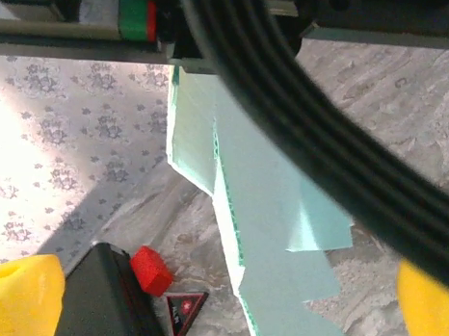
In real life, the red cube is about 66 millimetres long.
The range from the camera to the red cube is 467 millimetres.
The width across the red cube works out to 37 millimetres.
